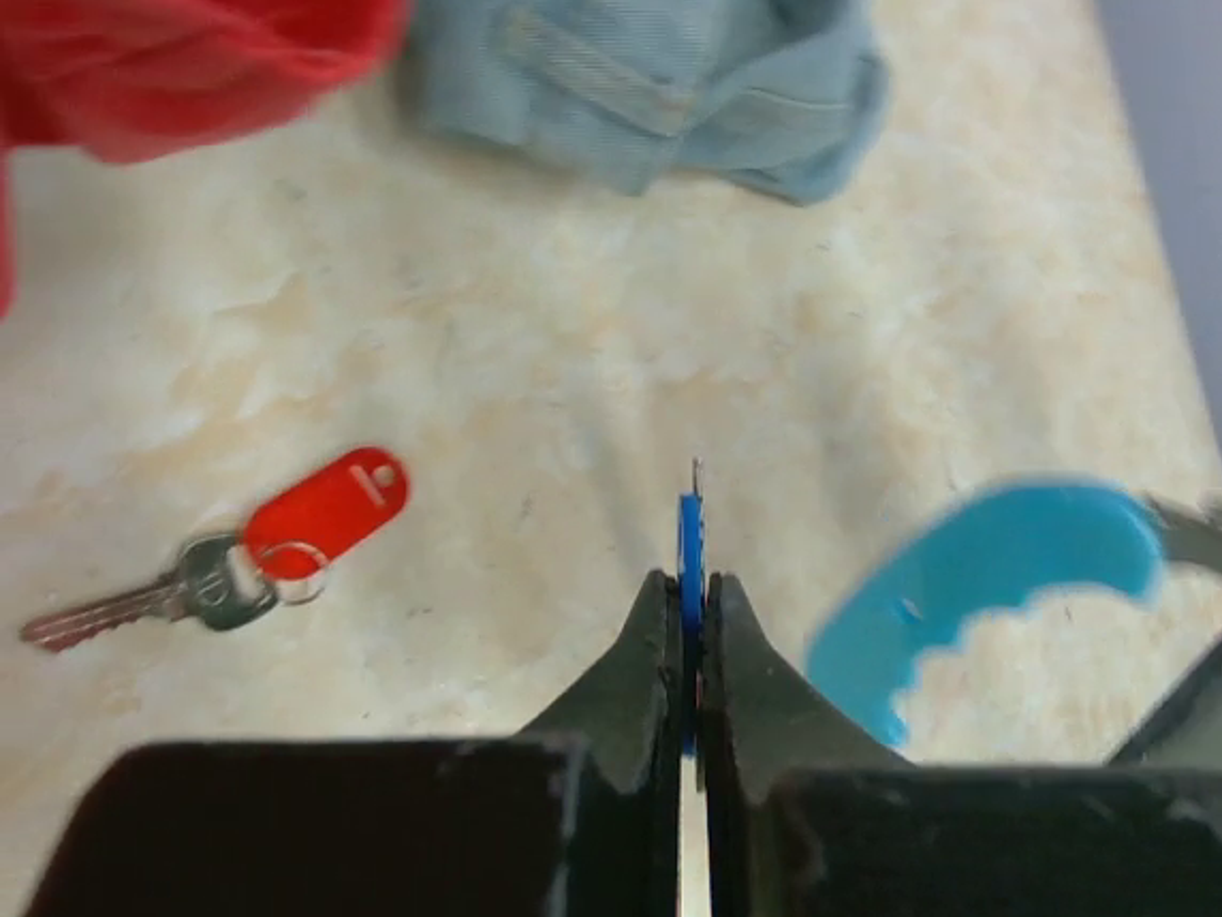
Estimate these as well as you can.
Question: How long is the red tag, as best you can tell? A rough figure will do.
Answer: 5 centimetres

Question: The red tag width? A rough figure will do.
Answer: 2 centimetres

Question: Report the depth value at the red tag. A rough figure will do.
Answer: 22 centimetres

